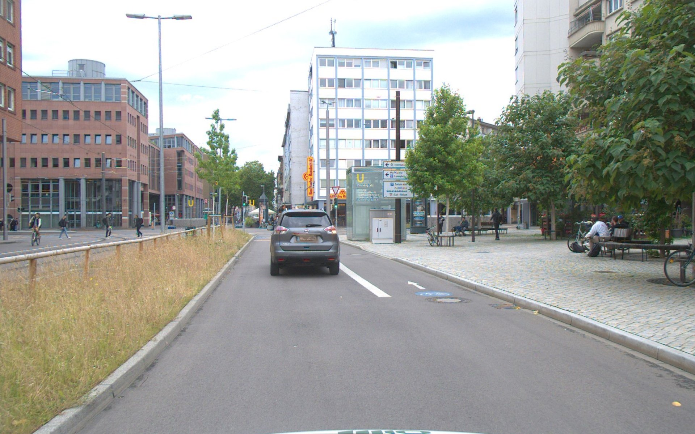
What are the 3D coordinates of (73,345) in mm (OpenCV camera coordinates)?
(-2868, 1290, 5990)

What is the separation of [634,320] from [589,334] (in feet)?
2.44

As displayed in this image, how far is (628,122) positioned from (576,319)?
4.86 meters

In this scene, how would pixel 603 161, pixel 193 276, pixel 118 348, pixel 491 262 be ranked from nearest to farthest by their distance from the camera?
pixel 118 348 < pixel 603 161 < pixel 193 276 < pixel 491 262

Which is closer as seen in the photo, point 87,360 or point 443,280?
point 87,360

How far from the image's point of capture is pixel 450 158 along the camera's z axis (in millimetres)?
28174

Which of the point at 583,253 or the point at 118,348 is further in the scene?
the point at 583,253

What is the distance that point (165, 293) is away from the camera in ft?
28.2

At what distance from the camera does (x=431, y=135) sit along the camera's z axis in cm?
2863

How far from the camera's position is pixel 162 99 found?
22.0 meters

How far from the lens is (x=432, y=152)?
28998 mm

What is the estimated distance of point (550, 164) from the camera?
3024cm

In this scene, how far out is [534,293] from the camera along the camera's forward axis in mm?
10882

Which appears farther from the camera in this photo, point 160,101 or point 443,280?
point 160,101

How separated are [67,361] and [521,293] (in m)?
8.05

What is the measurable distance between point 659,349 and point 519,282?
6.11m

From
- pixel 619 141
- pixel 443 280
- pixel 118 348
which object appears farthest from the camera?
pixel 443 280

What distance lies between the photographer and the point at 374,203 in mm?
36149

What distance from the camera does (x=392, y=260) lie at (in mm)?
21078

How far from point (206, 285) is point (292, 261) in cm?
268

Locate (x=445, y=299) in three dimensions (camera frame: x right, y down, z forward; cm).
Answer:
(176, 156, 1116)

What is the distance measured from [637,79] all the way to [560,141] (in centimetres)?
1983

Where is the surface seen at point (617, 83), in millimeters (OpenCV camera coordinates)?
(5284, -2482, 11698)
